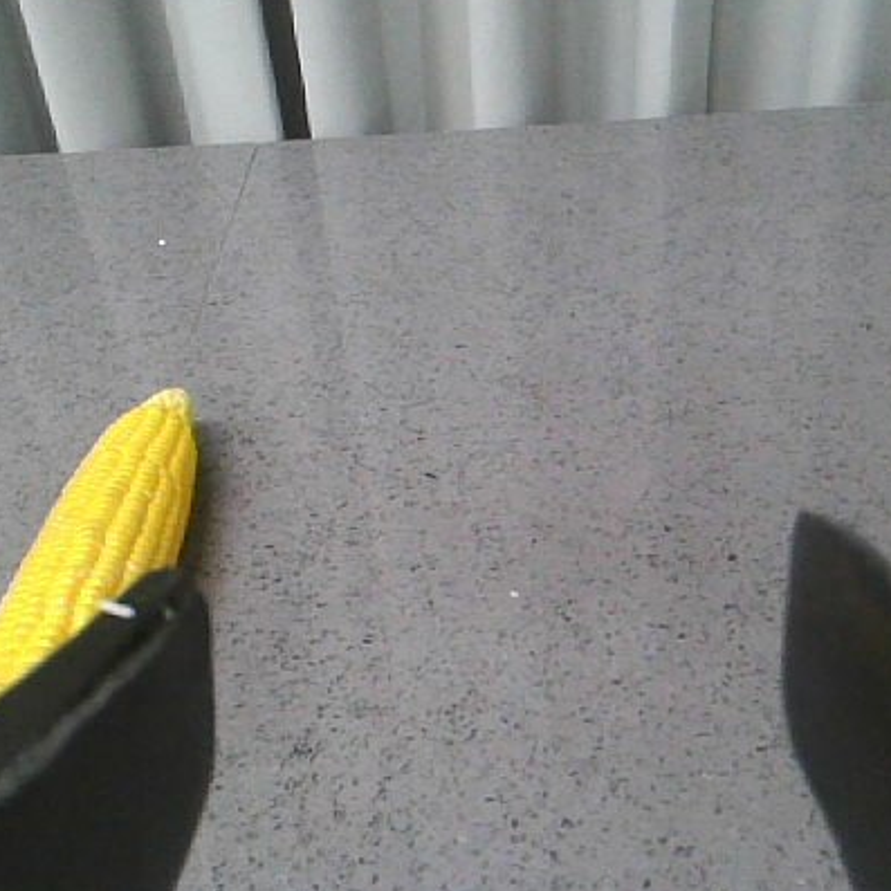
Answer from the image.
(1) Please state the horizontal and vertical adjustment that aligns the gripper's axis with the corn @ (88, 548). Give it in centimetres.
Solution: left 13.4 cm, then down 12.2 cm
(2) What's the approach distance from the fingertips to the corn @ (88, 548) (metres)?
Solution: roughly 0.219 m
